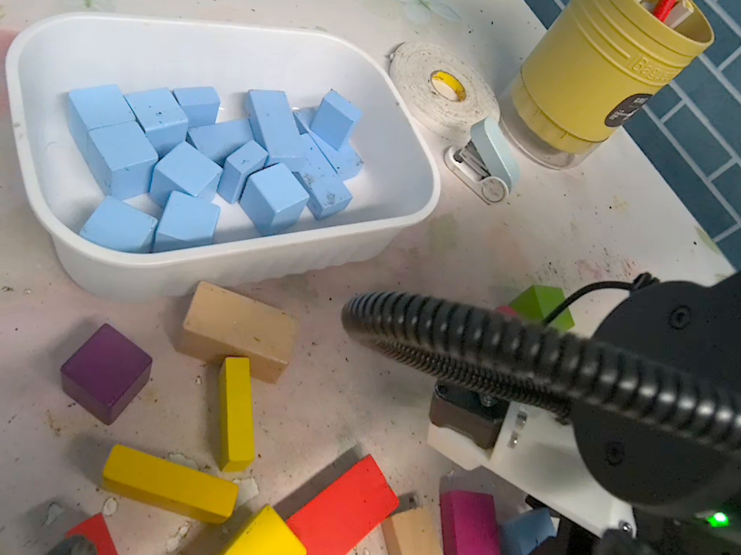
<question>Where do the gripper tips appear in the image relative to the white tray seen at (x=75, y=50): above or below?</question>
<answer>Below.</answer>
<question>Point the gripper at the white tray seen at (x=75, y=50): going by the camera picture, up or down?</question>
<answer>Up.</answer>
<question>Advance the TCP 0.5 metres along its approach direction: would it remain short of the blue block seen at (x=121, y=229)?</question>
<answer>Nope.</answer>
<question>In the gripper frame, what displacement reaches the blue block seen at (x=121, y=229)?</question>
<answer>Left: 0.121 metres, down: 0.027 metres, forward: 0.189 metres.</answer>
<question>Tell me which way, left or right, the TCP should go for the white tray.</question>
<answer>Left.</answer>
